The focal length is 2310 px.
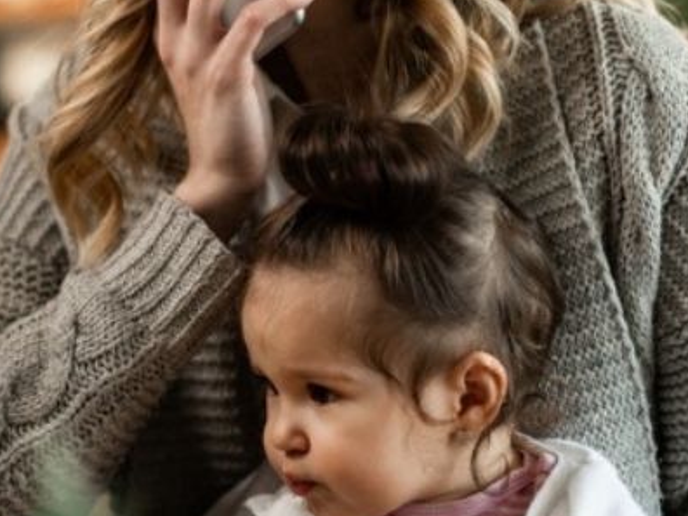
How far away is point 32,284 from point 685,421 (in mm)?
455

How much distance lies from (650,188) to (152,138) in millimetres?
349

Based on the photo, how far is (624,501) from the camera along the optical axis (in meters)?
1.30

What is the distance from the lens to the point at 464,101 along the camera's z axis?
1501 millimetres

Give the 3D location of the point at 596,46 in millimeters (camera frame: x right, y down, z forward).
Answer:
(165, -139, 1535)

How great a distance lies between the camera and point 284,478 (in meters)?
1.39

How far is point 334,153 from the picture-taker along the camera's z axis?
51.7 inches

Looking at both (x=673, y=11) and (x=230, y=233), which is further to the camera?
(x=673, y=11)

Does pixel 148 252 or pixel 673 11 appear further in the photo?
pixel 673 11

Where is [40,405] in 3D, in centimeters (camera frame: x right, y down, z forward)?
(-19, 9, 144)

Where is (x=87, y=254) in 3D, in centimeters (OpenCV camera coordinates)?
(-17, 0, 152)

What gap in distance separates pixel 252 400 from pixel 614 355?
26cm

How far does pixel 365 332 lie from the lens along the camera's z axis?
1291mm

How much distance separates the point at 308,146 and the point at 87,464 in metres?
0.27

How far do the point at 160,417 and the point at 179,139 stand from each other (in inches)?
7.6

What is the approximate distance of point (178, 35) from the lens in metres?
1.44

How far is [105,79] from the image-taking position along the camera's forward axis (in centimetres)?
157

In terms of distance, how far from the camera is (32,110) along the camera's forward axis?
1662 millimetres

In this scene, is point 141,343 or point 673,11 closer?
point 141,343

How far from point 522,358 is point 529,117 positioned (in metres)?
0.22

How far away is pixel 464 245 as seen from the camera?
4.34 ft
